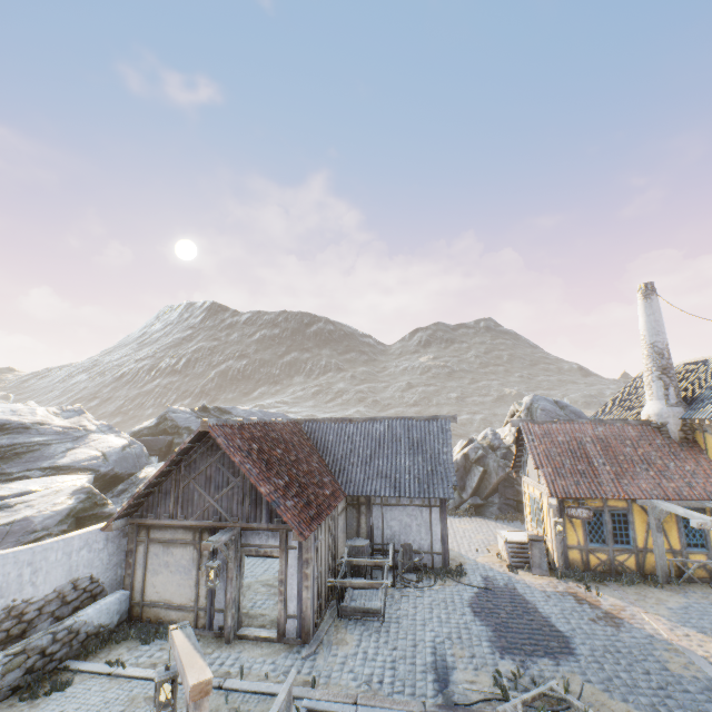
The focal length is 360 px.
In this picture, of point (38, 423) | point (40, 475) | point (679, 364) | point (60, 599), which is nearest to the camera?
point (60, 599)

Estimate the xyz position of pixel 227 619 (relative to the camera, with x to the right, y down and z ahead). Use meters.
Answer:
(-3.55, 7.26, 9.83)

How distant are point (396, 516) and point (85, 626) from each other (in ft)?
34.1

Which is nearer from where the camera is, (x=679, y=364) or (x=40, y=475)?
(x=40, y=475)

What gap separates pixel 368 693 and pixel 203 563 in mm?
5630

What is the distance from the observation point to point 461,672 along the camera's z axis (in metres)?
8.55

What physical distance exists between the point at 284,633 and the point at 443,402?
7016cm

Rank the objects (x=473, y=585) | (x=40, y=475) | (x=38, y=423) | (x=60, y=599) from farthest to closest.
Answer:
(x=38, y=423)
(x=40, y=475)
(x=473, y=585)
(x=60, y=599)

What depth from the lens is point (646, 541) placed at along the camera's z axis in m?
13.4

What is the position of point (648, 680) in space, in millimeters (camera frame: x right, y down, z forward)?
(6755, 7501, 8234)

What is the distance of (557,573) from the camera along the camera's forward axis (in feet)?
43.7

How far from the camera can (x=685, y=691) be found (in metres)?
7.89

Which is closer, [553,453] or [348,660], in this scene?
[348,660]

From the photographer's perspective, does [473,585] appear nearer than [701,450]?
Yes

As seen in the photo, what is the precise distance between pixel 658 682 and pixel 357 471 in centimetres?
1018

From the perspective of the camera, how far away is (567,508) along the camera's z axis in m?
13.8

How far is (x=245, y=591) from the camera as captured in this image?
12711 mm

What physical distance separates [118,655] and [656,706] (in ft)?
41.6

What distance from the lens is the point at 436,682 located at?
8234 mm

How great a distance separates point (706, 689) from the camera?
7949mm

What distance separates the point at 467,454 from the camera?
80.2ft

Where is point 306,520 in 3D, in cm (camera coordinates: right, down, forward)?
(-140, 463, 1005)

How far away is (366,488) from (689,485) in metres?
12.3
